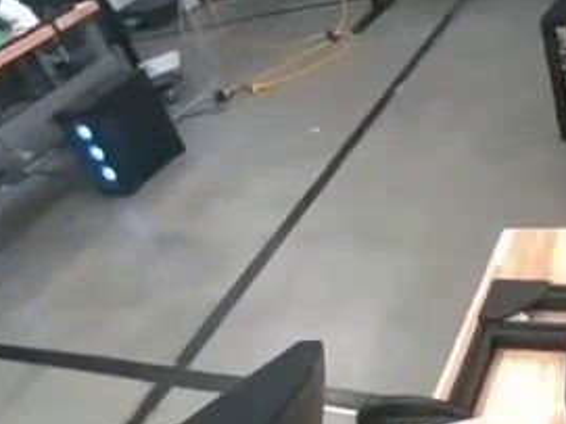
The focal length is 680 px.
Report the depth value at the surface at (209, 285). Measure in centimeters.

Looks like 264.6 cm.

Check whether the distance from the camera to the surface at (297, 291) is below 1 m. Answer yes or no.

No.

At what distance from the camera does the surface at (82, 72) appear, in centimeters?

374.5 cm, roughly.

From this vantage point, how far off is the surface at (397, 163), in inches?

That's 112.8 in.

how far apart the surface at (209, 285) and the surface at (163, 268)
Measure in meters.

My estimate is 0.316 m.

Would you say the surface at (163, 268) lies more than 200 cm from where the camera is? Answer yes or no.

Yes.

